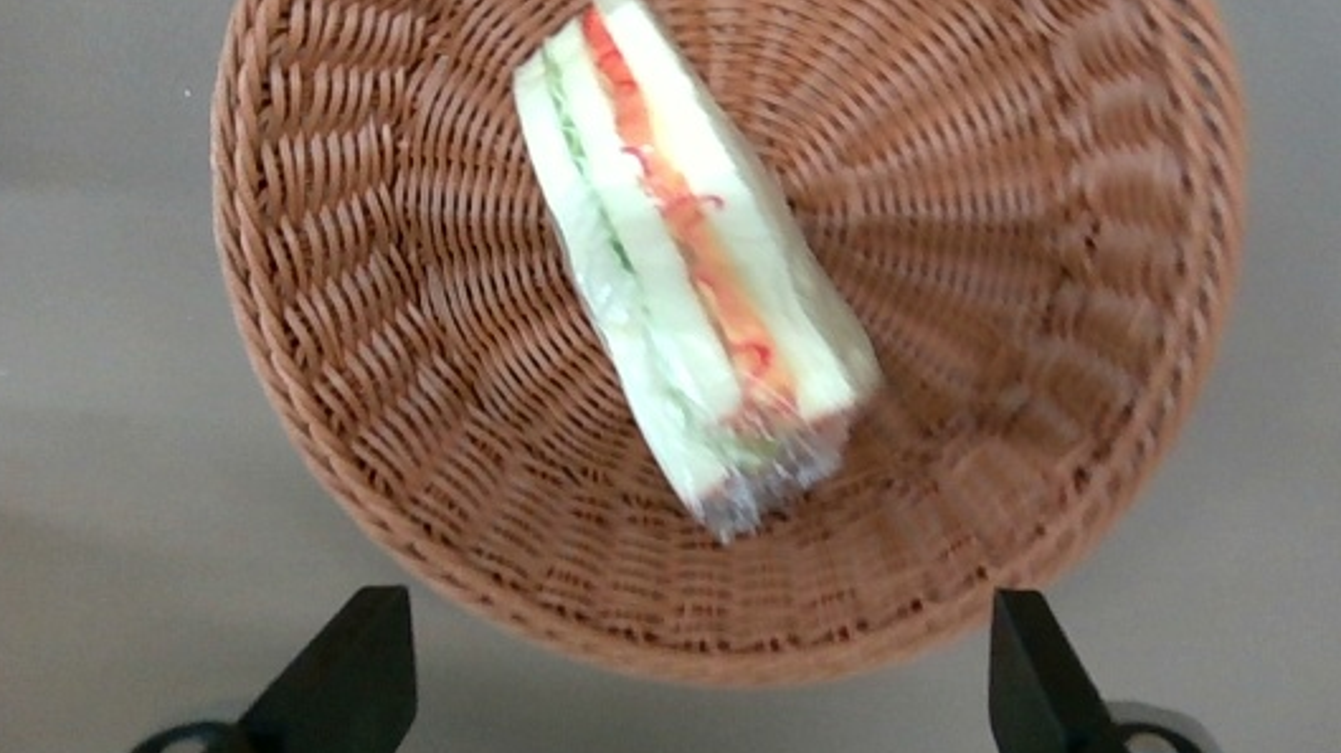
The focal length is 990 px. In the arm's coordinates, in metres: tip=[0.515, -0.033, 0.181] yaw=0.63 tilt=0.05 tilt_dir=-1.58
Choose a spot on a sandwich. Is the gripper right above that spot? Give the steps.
Sandwich: at (744, 363)
Going straight down, the gripper lands at: (734, 475)
Offset right in the picture ≈ 0.002 m
Offset up in the picture ≈ 0.023 m
Picture right, in the arm's axes = (cos(yaw), sin(yaw)) = (cos(0.63), sin(0.63)) = (0.808, 0.589)
Picture up, in the arm's axes = (-sin(yaw), cos(yaw)) = (-0.589, 0.808)
Move = offset right × picture right + offset up × picture up = 0.002 × (0.808, 0.589) + 0.023 × (-0.589, 0.808) = (-0.012, 0.020) m
Target = tip + move = (0.515, -0.033) + (-0.012, 0.020) = (0.503, -0.013) m
Distance to move = √((-0.012)² + 0.020²) = 0.023 m
Lined up (within 0.02 m)? 0.023 ≥ 0.02, so no
